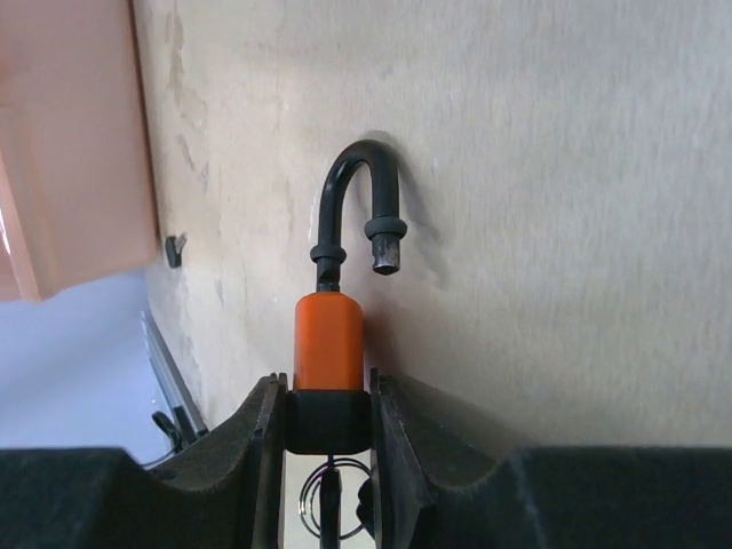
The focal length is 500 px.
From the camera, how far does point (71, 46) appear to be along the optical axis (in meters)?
0.348

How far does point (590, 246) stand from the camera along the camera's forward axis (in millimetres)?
89

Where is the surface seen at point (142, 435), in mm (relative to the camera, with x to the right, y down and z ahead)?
(-356, 256, 764)

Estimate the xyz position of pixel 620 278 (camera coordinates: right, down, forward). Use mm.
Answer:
(43, 1, 85)

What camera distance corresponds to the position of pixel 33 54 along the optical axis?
1.092 feet

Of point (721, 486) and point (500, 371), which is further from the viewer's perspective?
point (500, 371)

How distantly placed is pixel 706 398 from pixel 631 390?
1.2cm

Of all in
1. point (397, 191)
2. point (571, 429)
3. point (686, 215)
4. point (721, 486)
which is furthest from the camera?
point (397, 191)

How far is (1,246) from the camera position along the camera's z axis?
38.1 cm

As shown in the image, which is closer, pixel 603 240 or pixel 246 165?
pixel 603 240

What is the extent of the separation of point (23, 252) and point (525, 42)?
41.5 cm

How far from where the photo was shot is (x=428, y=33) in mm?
113

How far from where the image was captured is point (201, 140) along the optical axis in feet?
0.920

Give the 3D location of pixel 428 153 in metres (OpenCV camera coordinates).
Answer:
(0.015, -0.029, 0.120)

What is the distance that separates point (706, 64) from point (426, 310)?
0.262 feet

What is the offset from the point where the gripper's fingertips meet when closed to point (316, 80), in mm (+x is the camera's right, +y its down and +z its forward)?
(-6, -90, 11)

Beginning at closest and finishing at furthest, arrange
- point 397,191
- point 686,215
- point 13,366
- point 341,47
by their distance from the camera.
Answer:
point 686,215
point 397,191
point 341,47
point 13,366

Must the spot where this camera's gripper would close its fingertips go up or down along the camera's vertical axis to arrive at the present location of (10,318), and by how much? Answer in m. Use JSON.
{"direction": "down", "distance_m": 0.027}

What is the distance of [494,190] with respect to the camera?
105 millimetres

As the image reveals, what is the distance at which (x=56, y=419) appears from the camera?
2.217 feet

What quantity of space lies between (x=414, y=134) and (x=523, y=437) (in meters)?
0.075

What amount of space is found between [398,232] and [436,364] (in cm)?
3.8

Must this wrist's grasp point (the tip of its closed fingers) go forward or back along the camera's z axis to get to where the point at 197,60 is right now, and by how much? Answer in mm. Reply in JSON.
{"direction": "forward", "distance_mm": 113}

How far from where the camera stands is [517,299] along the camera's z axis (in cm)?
10.5

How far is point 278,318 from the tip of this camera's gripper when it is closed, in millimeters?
88

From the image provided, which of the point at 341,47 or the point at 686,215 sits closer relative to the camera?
the point at 686,215

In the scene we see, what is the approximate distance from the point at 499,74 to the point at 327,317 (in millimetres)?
70
